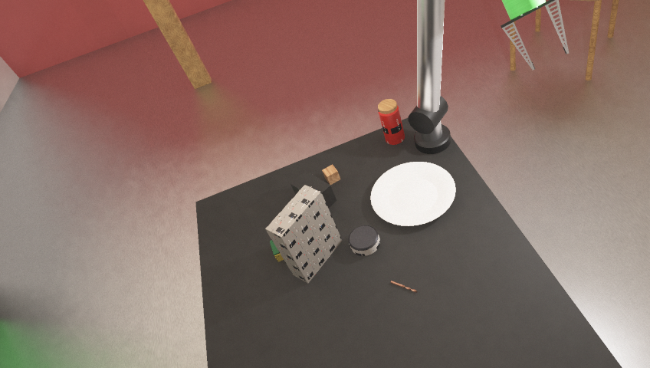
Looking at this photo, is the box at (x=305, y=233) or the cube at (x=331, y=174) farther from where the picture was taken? The cube
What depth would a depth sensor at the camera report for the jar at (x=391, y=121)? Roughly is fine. 1.5 m
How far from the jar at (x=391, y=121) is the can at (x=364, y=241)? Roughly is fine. 0.4 m
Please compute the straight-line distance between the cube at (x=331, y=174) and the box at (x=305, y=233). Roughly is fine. 0.3 m
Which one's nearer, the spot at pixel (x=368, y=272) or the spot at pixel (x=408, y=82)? The spot at pixel (x=368, y=272)
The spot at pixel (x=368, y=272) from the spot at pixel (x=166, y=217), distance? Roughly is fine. 1.7 m
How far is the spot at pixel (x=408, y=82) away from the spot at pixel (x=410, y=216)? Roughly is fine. 1.6 m
